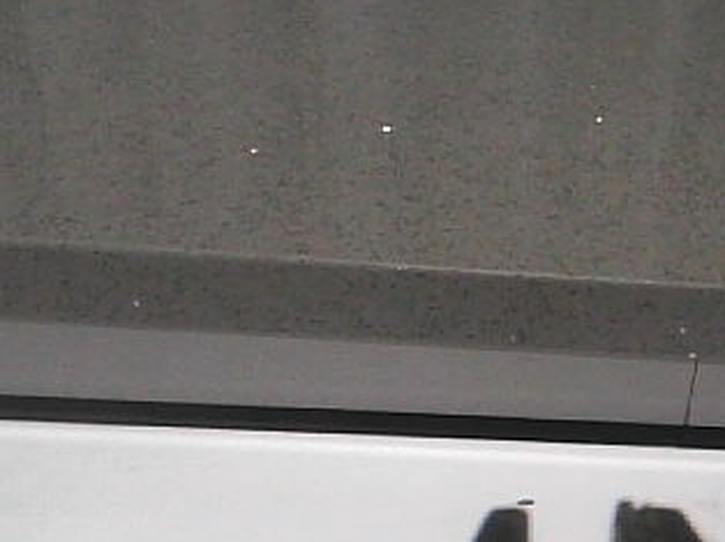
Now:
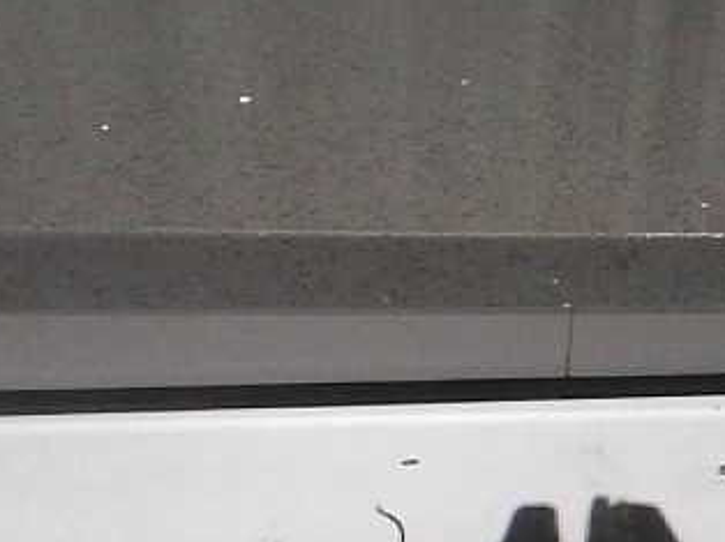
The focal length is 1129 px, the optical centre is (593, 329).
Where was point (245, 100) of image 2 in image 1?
[387, 129]
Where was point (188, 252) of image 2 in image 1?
[326, 281]
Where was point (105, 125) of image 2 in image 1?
[252, 149]
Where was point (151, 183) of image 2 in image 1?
[295, 209]
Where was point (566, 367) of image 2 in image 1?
[688, 417]
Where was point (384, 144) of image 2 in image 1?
[519, 180]
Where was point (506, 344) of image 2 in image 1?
[628, 389]
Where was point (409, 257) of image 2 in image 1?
[540, 298]
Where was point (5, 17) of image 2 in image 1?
[163, 34]
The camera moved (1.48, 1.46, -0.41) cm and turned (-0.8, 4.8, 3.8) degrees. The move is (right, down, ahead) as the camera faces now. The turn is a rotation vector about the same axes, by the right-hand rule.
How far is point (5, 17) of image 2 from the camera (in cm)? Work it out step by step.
In image 1: (163, 34)
Lens distortion: too large to triangulate
Depth by eye ≈ 69.7 cm
